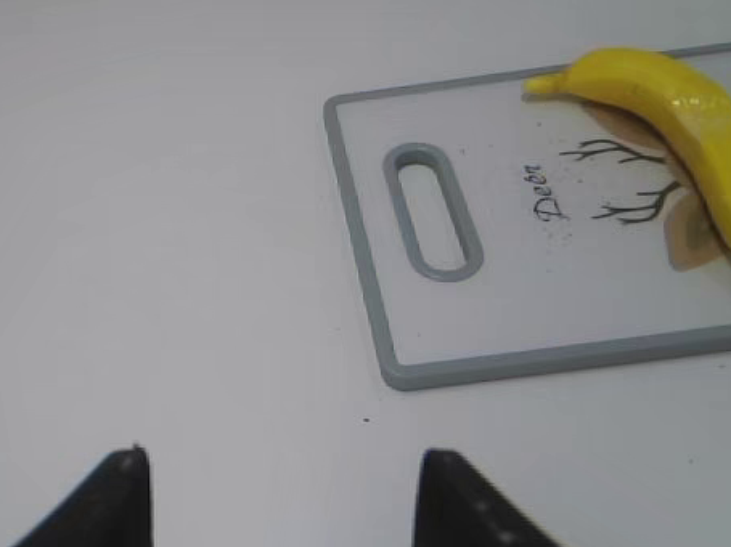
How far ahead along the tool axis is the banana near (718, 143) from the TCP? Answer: 12.8 in
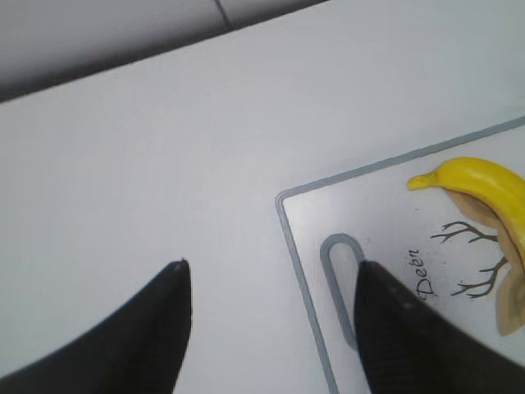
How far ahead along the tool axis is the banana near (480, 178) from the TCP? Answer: 9.1 in
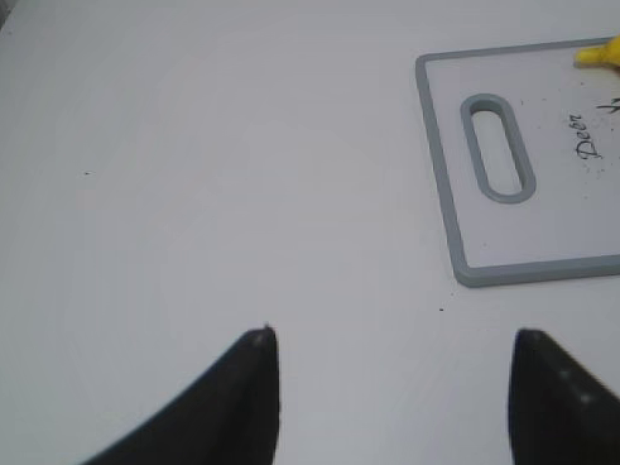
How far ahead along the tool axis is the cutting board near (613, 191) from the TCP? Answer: 11.9 in
